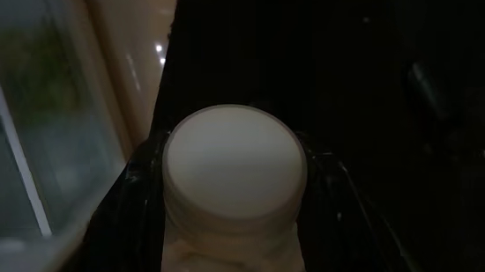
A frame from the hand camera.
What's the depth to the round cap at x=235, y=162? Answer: About 8.3 cm.
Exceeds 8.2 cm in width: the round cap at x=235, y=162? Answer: No.
